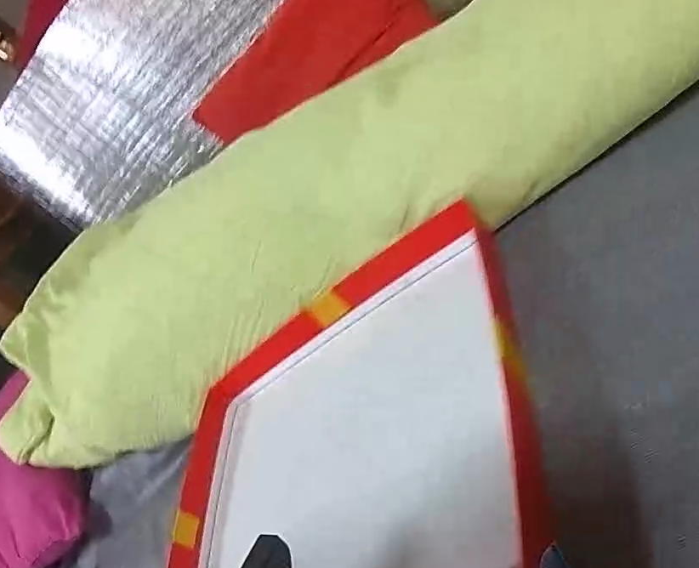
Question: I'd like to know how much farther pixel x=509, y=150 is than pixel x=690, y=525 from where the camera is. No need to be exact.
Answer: 16 centimetres.

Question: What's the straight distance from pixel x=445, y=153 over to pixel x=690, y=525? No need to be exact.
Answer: 24 centimetres.

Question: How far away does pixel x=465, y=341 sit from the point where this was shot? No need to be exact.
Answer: 26 centimetres.

